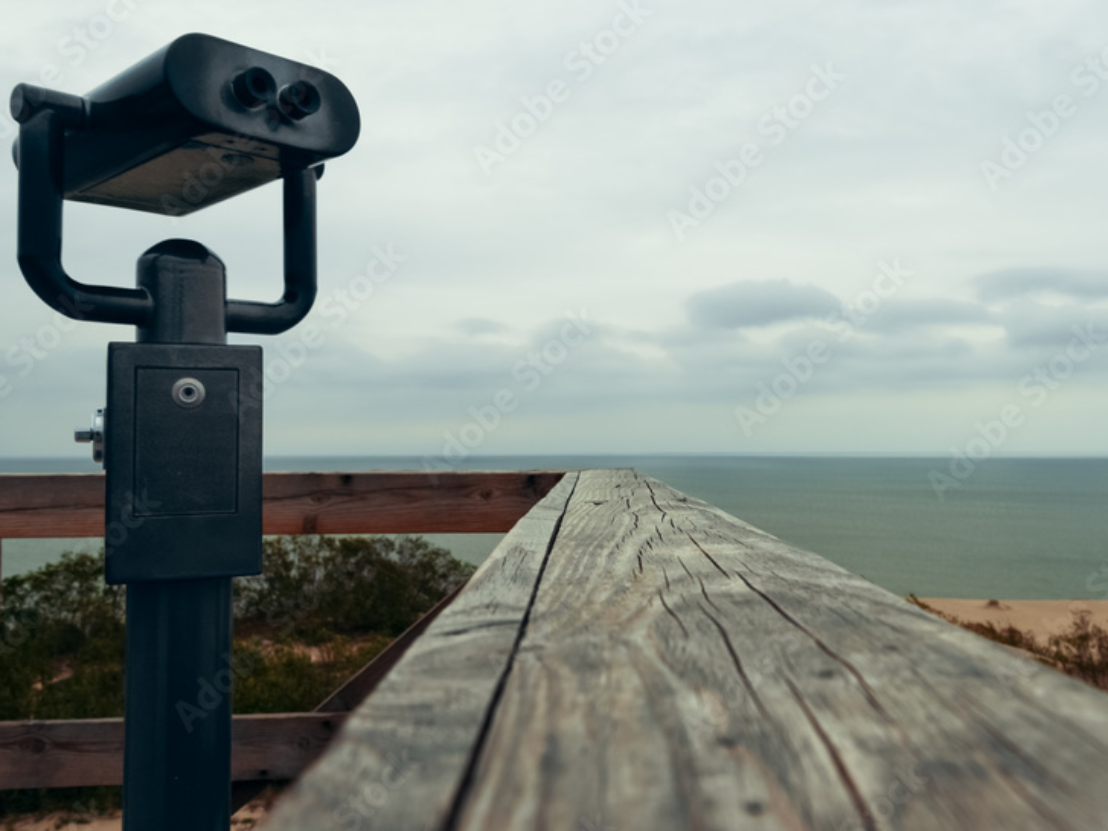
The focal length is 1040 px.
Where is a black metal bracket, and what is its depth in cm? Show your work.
Position in the image: (136, 302)
Endpoints: (20, 186), (316, 296)
Size in pixels = sqrt((316 - 20)^2 + (296 - 186)^2) = 316 px
Actual size ≈ 35.0 cm
Depth = focal length * actual size / size in pixels = 1040 * 35.0 / 316 = 115.2 cm
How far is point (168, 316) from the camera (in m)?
1.17
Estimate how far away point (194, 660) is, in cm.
117.2
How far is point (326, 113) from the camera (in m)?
1.24
